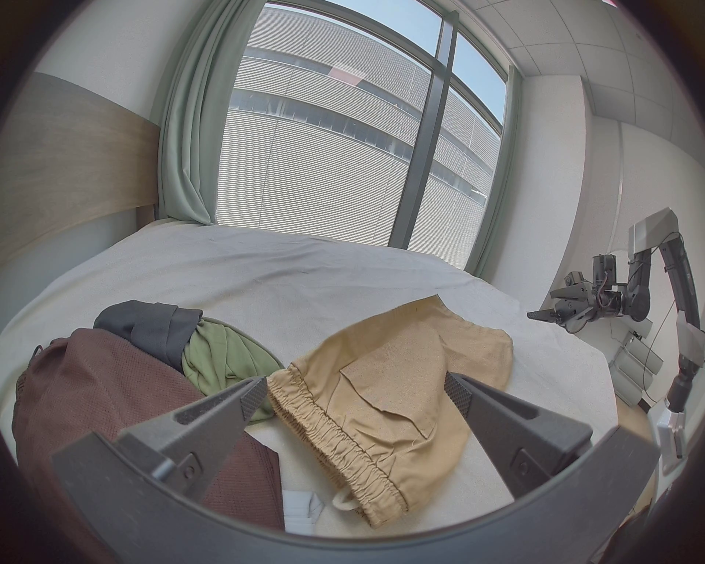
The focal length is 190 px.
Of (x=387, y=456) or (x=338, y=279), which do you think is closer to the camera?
(x=387, y=456)

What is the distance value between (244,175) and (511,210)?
235.6 centimetres

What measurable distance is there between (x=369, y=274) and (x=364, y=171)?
0.920 metres

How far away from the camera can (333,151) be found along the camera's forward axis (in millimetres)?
1052

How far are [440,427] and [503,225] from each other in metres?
2.239

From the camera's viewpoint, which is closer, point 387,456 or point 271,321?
point 387,456

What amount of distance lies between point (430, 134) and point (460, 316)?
4.616ft

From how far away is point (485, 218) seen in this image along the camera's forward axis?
5.387 ft

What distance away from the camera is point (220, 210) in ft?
2.918

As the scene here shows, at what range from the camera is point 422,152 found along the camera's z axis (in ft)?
3.996

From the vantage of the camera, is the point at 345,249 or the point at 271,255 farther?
the point at 345,249

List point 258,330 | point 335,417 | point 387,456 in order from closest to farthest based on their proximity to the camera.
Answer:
point 387,456, point 335,417, point 258,330

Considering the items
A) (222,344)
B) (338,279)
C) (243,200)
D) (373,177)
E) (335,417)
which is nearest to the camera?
(335,417)

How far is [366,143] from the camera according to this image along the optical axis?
1.122 metres

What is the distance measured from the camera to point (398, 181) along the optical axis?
1349 mm

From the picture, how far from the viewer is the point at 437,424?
16.6cm

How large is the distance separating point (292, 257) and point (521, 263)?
210.6cm

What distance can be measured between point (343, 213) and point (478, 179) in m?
1.461

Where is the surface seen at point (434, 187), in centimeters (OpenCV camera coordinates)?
(67.4, -78.6, 139.2)

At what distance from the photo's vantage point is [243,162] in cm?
84.4

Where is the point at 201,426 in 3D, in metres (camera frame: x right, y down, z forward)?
(-0.046, 0.044, 0.039)

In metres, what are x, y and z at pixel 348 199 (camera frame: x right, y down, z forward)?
(-0.025, -0.566, 1.236)

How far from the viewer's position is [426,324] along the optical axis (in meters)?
0.389
